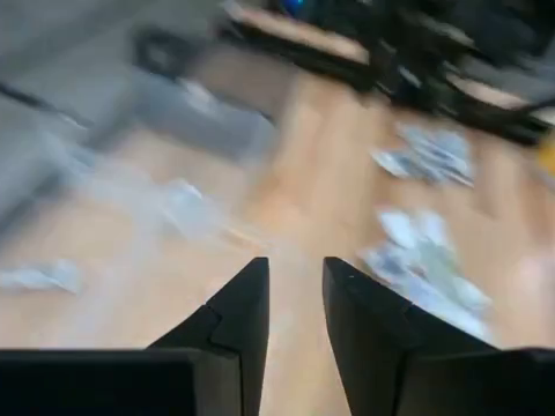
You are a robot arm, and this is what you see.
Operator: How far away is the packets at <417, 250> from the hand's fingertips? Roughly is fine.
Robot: Approximately 347 mm
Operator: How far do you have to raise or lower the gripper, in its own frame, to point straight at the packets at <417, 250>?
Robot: 127 mm down
